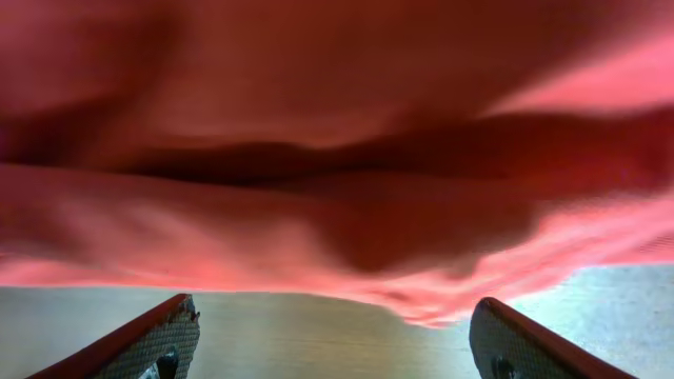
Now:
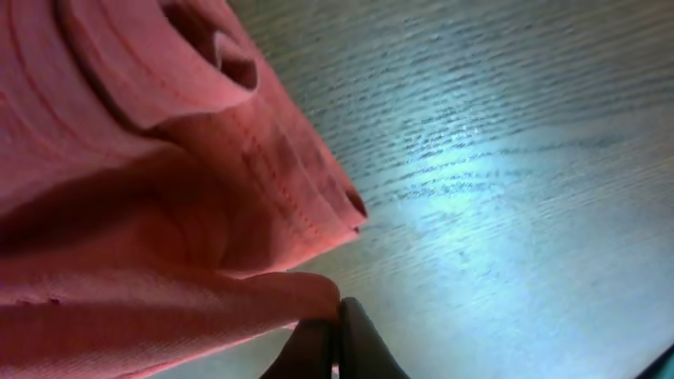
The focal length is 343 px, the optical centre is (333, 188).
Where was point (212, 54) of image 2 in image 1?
moved
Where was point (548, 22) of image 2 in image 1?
out of view
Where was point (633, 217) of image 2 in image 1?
out of view
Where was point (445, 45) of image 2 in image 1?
out of view
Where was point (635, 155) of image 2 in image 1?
out of view
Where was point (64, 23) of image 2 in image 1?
out of view
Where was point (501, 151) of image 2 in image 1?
out of view
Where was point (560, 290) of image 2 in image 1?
out of view
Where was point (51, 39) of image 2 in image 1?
out of view
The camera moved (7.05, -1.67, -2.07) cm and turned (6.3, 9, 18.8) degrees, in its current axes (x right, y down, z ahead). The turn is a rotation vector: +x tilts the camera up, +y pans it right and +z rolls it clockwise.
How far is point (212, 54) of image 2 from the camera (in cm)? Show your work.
Same point in image 1: it moved, so can't triangulate
Estimated depth: about 8.1 cm
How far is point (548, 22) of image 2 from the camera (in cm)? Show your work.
Same point in image 1: out of view, so can't triangulate
Estimated depth: about 10.2 cm
